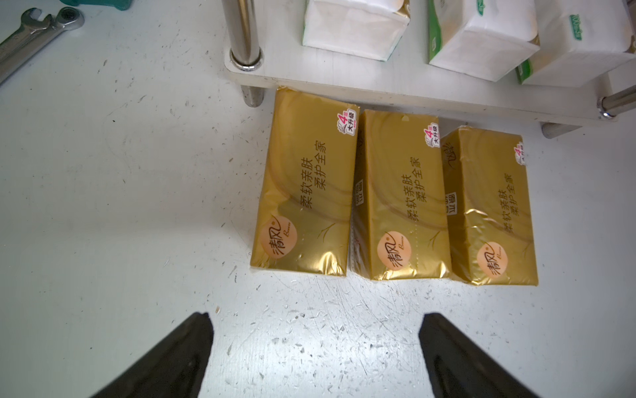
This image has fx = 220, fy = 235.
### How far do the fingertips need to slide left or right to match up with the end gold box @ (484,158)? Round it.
Right by 18 cm.

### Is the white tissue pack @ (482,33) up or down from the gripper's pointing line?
Up.

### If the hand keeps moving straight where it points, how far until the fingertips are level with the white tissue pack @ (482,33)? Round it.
About 19 cm.

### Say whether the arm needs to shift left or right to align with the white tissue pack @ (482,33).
Right.

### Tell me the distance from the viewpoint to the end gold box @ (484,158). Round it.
About 23 cm.

